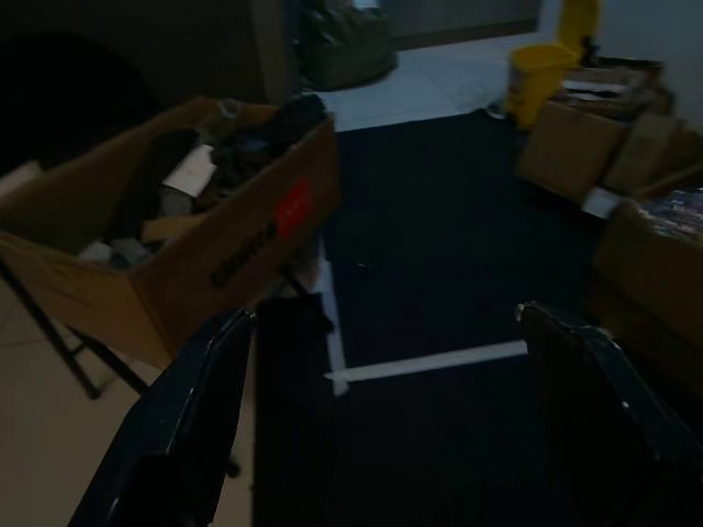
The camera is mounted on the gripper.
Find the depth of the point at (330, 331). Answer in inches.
~42.7 in
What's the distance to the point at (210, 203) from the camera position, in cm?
~65.2 cm
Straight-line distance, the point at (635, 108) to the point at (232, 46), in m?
~1.027 m
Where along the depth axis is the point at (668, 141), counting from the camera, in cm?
~107.2 cm
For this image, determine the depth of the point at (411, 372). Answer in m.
~0.971 m
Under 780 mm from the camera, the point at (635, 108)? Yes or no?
No
